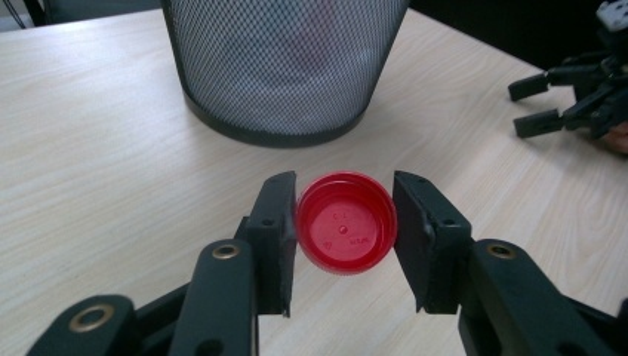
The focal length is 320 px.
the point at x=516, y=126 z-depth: 0.346 m
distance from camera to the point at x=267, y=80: 0.229 m
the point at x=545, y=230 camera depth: 0.264 m
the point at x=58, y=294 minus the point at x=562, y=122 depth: -0.149 m
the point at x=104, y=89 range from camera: 0.292 m
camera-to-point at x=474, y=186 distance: 0.286 m
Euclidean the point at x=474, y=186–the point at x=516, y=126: 0.115 m
